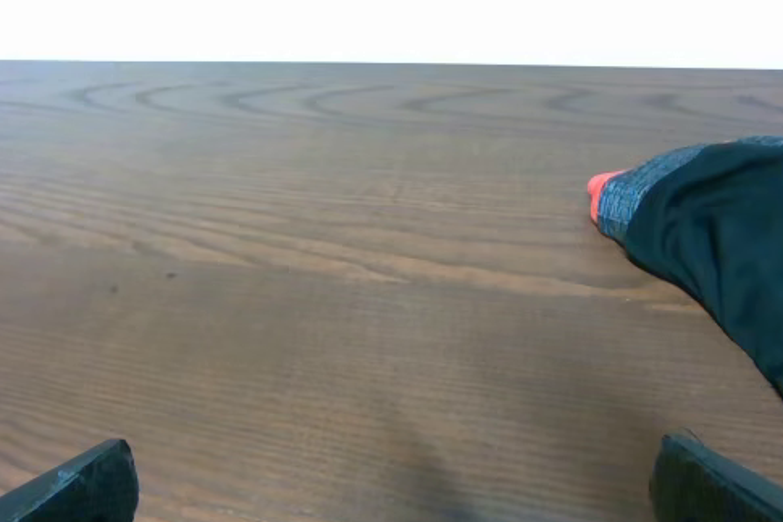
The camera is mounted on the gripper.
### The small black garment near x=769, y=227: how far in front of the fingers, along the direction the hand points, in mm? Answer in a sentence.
The remaining forward travel before the fingers are even with the small black garment near x=769, y=227 is 201 millimetres.

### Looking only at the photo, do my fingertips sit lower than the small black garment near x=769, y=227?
Yes.

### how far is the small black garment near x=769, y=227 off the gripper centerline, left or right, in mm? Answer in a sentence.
The lateral move that lines the hand up with the small black garment near x=769, y=227 is 206 millimetres to the right.

